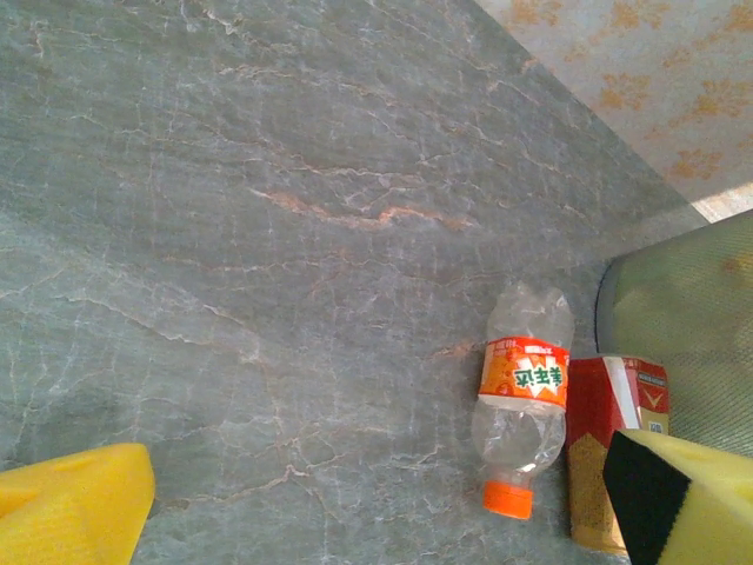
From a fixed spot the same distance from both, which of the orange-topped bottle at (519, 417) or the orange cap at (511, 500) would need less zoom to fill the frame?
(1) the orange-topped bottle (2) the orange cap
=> (1) the orange-topped bottle
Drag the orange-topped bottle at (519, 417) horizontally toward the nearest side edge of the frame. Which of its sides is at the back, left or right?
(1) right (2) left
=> (2) left
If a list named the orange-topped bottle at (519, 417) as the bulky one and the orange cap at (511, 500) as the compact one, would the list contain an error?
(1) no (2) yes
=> (1) no
